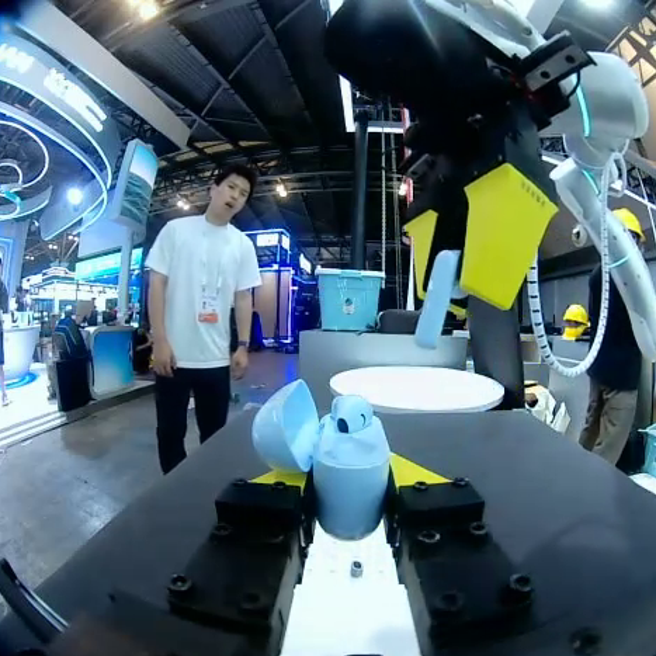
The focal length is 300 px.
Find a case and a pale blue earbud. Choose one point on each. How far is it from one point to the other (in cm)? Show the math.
Case: at (351, 464), depth ≈ 8.5 cm
Pale blue earbud: at (438, 299), depth ≈ 8.2 cm
Difference in the image plane ≈ 5.5 cm
Depth difference = 8.5 - 8.2 = 0.3 cm
Distance = √(difference in the image plane² + depth difference²) = √(5.5² + 0.3²) = 5.5 cm
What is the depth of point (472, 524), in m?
0.066
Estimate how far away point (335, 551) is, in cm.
21.6
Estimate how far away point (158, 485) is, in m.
0.288
